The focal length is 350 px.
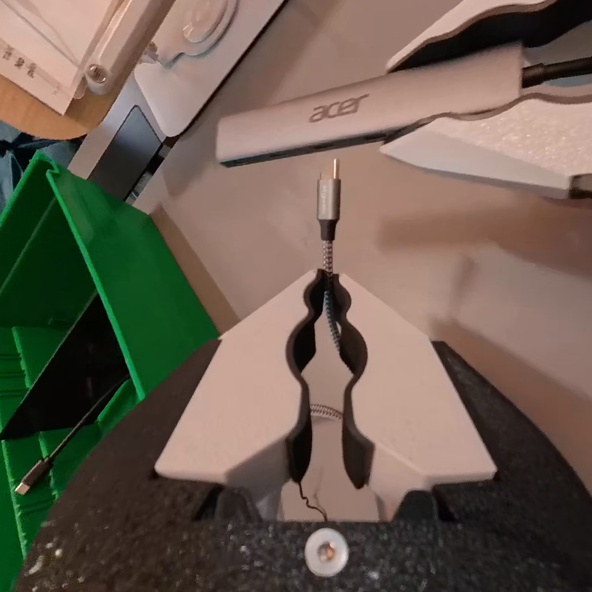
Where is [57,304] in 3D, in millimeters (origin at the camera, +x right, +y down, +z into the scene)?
(-265, 11, 427)

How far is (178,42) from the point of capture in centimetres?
41.1

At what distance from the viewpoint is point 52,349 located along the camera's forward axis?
0.43m

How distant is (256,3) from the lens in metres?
0.35

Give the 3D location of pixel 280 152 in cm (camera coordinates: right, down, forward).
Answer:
(-0.5, -5.9, 14.9)

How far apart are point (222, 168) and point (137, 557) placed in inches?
13.35

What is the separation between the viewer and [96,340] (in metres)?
0.31

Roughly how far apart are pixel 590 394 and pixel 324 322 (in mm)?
159

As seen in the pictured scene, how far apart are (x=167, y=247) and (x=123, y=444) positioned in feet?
1.07

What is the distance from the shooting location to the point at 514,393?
0.577 feet

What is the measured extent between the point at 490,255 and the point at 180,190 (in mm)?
306

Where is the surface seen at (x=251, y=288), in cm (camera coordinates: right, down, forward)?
(-3.5, -0.5, 30.1)

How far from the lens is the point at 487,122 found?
9.8 cm

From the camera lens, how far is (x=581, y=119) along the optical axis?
0.276 ft

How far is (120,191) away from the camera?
448 millimetres

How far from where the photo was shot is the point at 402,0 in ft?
0.86

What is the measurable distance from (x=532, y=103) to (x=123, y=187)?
44.5 cm
